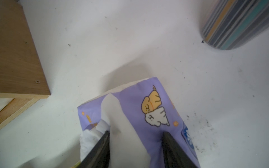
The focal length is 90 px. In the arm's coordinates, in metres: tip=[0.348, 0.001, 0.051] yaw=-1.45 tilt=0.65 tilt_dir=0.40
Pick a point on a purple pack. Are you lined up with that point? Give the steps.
Purple pack: at (153, 105)
Where the gripper would land if lowered straight down: (141, 125)
Error right in the picture ~ 0.018 m
Error up in the picture ~ 0.031 m
Picture right, in the arm's axes = (cos(yaw), sin(yaw)) = (cos(-1.45), sin(-1.45)) = (0.121, -0.993)
Picture up, in the arm's axes = (-sin(yaw), cos(yaw)) = (0.993, 0.121)
Move = error right * picture right + error up * picture up = 0.018 * (0.121, -0.993) + 0.031 * (0.993, 0.121) = (0.033, -0.014) m
New position = tip + move = (0.348, 0.001) + (0.033, -0.014) = (0.381, -0.013) m
Distance to move = sqrt(0.033**2 + (-0.014)**2) = 0.036 m
Lined up (within 0.02 m)? 0.036 >= 0.02, so no
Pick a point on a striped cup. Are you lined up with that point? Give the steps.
Striped cup: at (232, 25)
Where the gripper would land if lowered straight down: (141, 125)
Error right in the picture ~ 0.104 m
Error up in the picture ~ 0.110 m
Picture right, in the arm's axes = (cos(yaw), sin(yaw)) = (cos(-1.45), sin(-1.45)) = (0.121, -0.993)
Picture up, in the arm's axes = (-sin(yaw), cos(yaw)) = (0.993, 0.121)
Move = error right * picture right + error up * picture up = 0.104 * (0.121, -0.993) + 0.110 * (0.993, 0.121) = (0.122, -0.090) m
New position = tip + move = (0.348, 0.001) + (0.122, -0.090) = (0.470, -0.089) m
Distance to move = sqrt(0.122**2 + (-0.090)**2) = 0.152 m
Lined up (within 0.02 m)? 0.152 >= 0.02, so no
